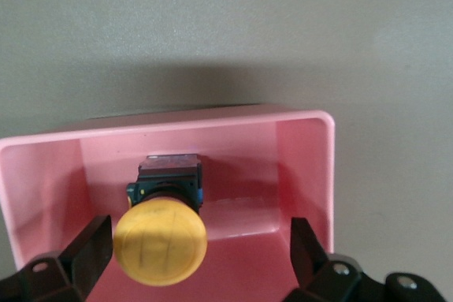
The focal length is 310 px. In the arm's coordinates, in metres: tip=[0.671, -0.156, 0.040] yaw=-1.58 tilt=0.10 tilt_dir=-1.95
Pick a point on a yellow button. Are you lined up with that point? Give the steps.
Yellow button: at (161, 243)
Going straight down, the gripper lands at: (202, 196)
Offset right in the image ≈ -0.017 m
Offset up in the image ≈ 0.016 m, after correcting for the viewing angle (in raw pixels, the point is below the landing spot)
Image right, in the arm's axes = (cos(yaw), sin(yaw)) = (cos(-1.58), sin(-1.58)) = (-0.009, -1.000)
Image up, in the arm's axes = (-sin(yaw), cos(yaw)) = (1.000, -0.009)
Move = offset right × image right + offset up × image up = -0.017 × (-0.009, -1.000) + 0.016 × (1.000, -0.009) = (0.016, 0.017) m
Goal = tip + move = (0.671, -0.156) + (0.016, 0.017) = (0.687, -0.139) m
Distance to move = √(0.016² + 0.017²) = 0.023 m
Lined up (within 0.02 m)? 0.023 ≥ 0.02, so no
